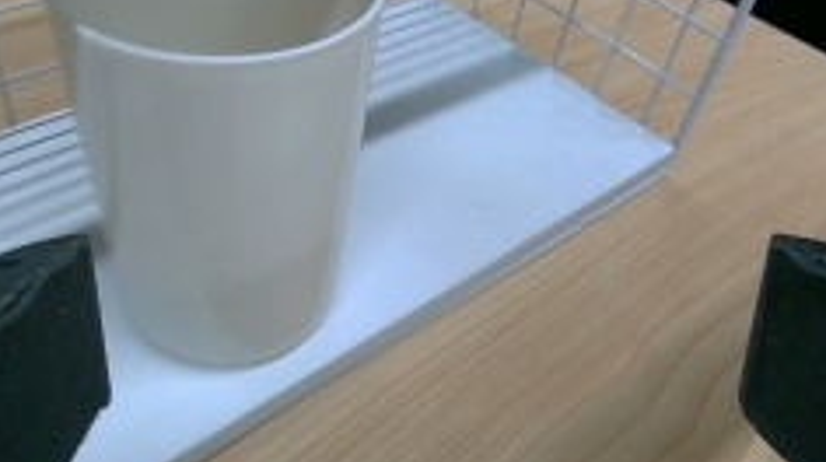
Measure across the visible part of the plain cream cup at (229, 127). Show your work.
Actual size ≈ 6.3 cm
Endpoints: (89, 161), (368, 94)
Size in the image = √((368 - 89)² + (161 - 94)²) = 287 px
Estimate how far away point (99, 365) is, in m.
0.097
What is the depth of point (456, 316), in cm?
26.2
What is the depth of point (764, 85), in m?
0.394
